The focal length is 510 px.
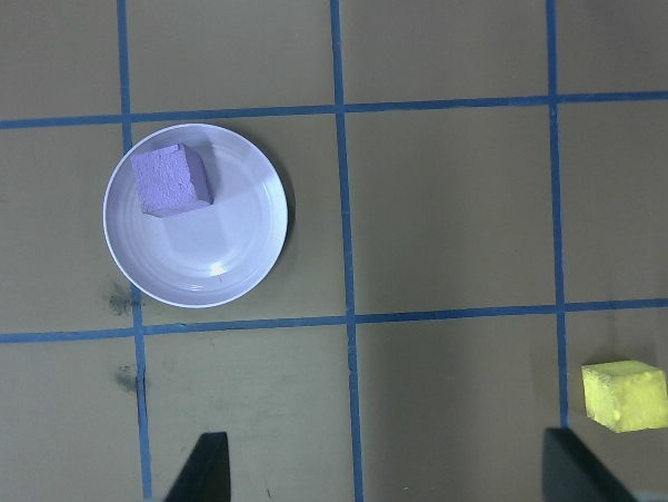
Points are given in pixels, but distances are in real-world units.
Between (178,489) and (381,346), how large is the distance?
47.8 centimetres

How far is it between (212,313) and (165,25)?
0.327 metres

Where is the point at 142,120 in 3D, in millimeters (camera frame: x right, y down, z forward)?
(-214, -146, 580)

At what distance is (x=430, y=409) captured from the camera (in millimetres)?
581

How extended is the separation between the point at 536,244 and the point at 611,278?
95 mm

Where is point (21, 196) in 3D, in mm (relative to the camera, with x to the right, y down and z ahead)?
(-350, -61, 582)

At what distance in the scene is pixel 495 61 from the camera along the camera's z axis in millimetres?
577

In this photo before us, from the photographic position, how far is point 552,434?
0.137 metres

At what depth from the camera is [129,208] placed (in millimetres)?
569

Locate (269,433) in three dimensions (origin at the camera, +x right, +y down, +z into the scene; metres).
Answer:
(-0.073, 0.207, 0.583)

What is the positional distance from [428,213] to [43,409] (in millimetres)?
487

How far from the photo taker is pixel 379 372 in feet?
1.908

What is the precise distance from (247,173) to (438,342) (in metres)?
0.287

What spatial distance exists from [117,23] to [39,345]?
14.61 inches

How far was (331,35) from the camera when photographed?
578 mm

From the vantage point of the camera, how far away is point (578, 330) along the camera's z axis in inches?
22.78

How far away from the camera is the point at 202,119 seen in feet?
1.902

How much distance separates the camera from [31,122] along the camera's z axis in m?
0.581
